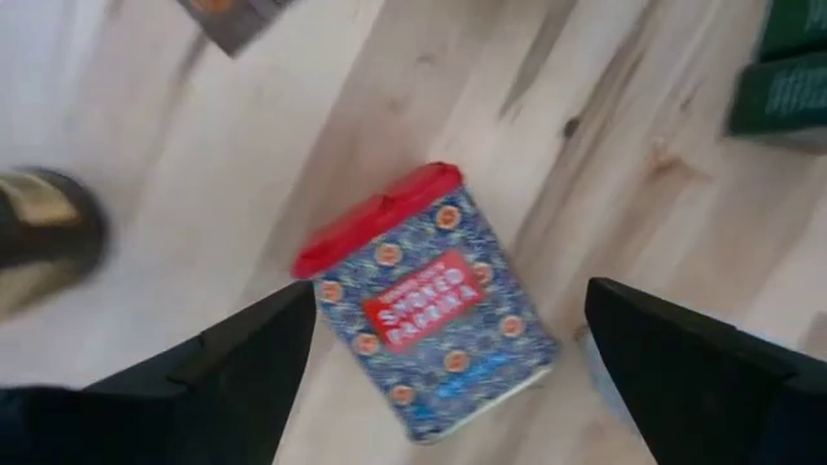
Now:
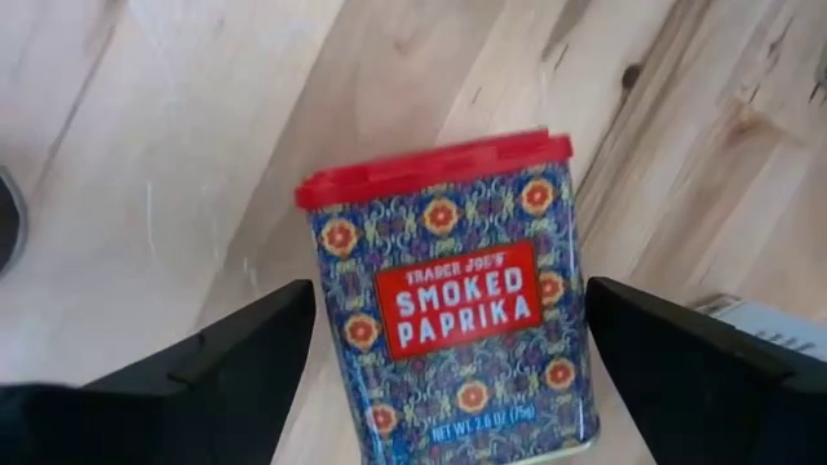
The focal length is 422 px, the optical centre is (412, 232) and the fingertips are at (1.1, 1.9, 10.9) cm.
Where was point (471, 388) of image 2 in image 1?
[453, 356]
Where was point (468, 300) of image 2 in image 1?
[429, 300]
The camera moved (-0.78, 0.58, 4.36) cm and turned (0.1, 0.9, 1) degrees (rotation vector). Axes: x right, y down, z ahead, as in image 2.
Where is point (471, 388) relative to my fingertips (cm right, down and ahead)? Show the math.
In image 1: (453, 356)
Lens distortion: small
Without the rotation = (453, 356) rotated by (-0.1, -0.9, -1) degrees = (448, 356)
Shift in y = 356 − 388 = -32 px
Pixels from centre = 356 − 232 = 124 px
Depth = (focal length × move down − pixels from centre × move ahead) ÷ shift = (422 × 0.58 − 124 × 4.36) ÷ (-32) = (244.76 − 540.64) ÷ (-32) = -295.88 ÷ (-32) = 9.2 cm
Right of the camera = (x − centre x) × depth ÷ focal length = (471 − 412) × 9.2 ÷ 422 = 1.3 cm
Down from the camera = (y − centre y) × depth ÷ focal length = (388 − 232) × 9.2 ÷ 422 = 3.4 cm
From the fingertips = (right, down, depth) − fingertips = (1.3, 3.4, 9.2) − (1.1, 1.9, 10.9) = (0.2, 1.5, -1.7) cm
Would closing now pinch that exact spot? yes
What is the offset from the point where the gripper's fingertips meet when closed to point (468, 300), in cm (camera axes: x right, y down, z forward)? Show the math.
In image 1: (429, 300)
Lens distortion: small
Without the rotation = (429, 300) rotated by (-0.1, -0.9, -1) degrees = (424, 300)
Shift in x = 424 − 468 = -44 px
Pixels from centre = 424 − 412 = 12 px
Depth = (focal length × move right − pixels from centre × move ahead) ÷ shift = (422 × (-0.78) − 12 × 4.36) ÷ (-44) = (-329.16 − 52.32) ÷ (-44) = -381.48 ÷ (-44) = 8.7 cm
Right of the camera = (x − centre x) × depth ÷ focal length = (468 − 412) × 8.7 ÷ 422 = 1.2 cm
Down from the camera = (y − centre y) × depth ÷ focal length = (300 − 232) × 8.7 ÷ 422 = 1.4 cm
From the fingertips = (right, down, depth) − fingertips = (1.2, 1.4, 8.7) − (1.1, 1.9, 10.9) = (0.1, -0.5, -2.2) cm
Would closing now pinch that exact spot? maybe
